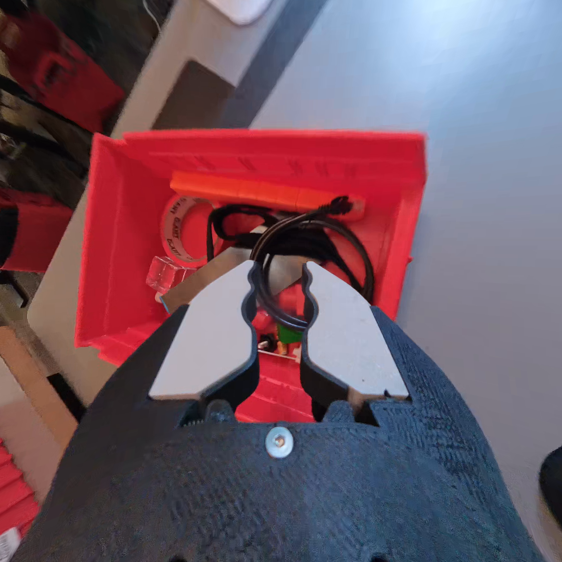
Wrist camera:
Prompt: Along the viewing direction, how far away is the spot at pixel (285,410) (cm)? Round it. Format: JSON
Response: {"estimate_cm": 19}

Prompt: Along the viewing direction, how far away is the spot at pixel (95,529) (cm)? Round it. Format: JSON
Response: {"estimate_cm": 4}

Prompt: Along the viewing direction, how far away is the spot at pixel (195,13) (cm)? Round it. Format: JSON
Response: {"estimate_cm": 31}

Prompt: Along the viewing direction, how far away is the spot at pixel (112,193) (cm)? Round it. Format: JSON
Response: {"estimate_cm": 24}

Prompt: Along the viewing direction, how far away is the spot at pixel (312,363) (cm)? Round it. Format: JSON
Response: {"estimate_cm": 7}

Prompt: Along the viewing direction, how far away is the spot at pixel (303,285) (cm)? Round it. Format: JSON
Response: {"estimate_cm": 12}

